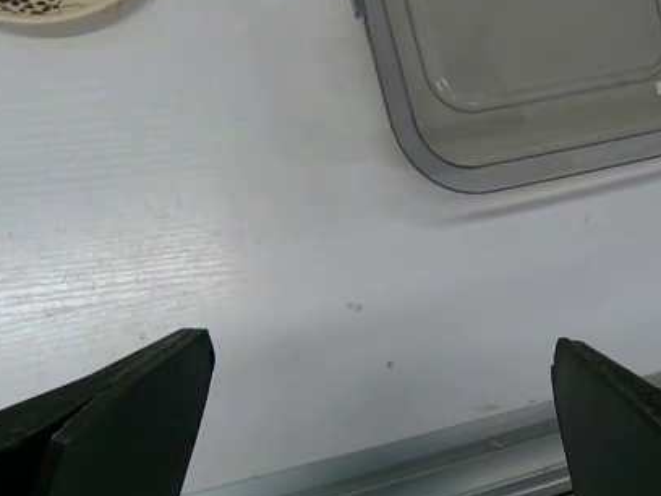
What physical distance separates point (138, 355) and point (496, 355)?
0.295 metres

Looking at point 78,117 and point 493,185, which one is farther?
point 78,117

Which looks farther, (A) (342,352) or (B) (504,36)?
(B) (504,36)

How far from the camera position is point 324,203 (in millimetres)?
376

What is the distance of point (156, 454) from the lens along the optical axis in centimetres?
12.3

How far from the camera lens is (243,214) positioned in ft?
1.207

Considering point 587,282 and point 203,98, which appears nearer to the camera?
point 203,98

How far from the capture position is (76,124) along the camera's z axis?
1.179 feet

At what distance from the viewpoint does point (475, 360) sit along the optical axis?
381mm

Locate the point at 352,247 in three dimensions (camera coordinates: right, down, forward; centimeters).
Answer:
(1.4, 0.0, 37.5)

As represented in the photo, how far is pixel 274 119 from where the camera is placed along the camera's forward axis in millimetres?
376

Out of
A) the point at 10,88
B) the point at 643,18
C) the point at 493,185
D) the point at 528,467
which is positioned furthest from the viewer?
the point at 643,18

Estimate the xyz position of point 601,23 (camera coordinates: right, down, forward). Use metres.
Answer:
(0.182, -0.151, 0.415)

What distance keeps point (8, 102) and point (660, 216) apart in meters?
0.397

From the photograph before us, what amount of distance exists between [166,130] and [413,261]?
15.9 cm

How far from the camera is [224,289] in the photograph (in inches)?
14.28

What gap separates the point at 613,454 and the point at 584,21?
0.384 metres

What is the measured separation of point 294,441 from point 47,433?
28.5cm

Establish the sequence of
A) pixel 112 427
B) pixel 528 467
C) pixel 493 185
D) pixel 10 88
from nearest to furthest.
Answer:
pixel 112 427 → pixel 493 185 → pixel 10 88 → pixel 528 467

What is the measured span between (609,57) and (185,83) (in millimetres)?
274

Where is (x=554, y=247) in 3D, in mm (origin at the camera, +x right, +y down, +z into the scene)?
(144, -1, 395)

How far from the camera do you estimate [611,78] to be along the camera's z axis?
412 millimetres

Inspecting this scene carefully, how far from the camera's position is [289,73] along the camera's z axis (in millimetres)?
379
